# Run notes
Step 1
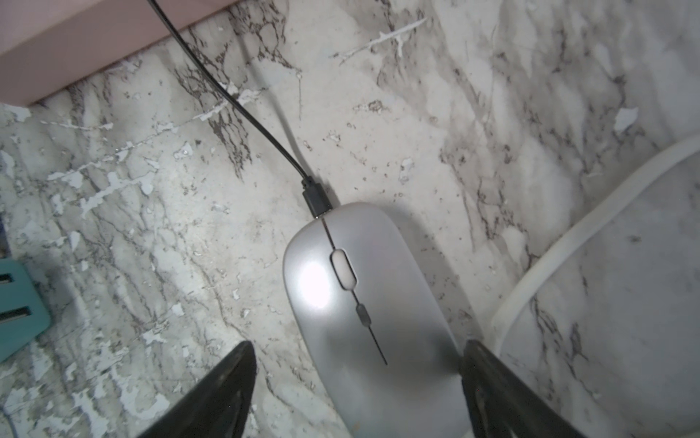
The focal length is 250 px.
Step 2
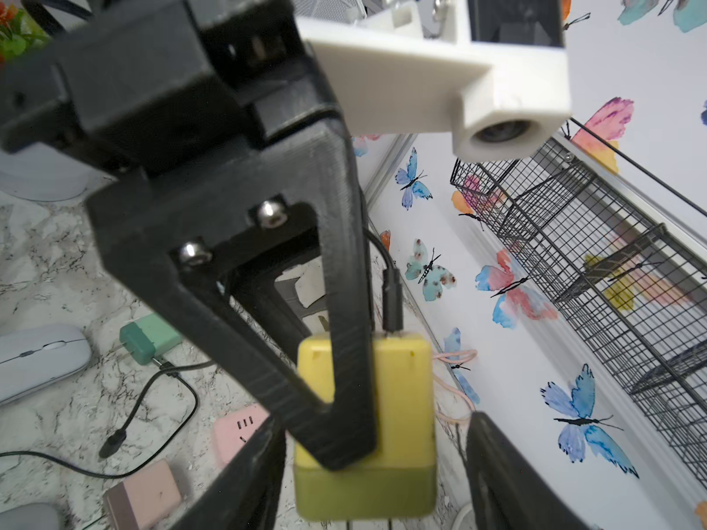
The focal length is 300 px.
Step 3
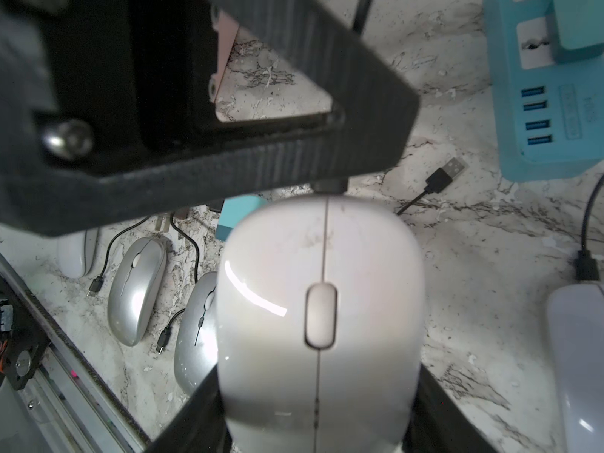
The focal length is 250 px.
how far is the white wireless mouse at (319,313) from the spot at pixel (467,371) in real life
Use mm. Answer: 173 mm
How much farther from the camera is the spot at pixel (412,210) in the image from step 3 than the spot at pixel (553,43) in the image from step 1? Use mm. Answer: 86 mm
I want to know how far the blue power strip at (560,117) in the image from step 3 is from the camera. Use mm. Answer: 148 mm
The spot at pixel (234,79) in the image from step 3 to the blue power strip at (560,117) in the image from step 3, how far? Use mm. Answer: 299 mm
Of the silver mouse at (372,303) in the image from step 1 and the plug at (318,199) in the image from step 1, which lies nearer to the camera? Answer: the silver mouse
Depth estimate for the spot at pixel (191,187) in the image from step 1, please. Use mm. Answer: 125 mm
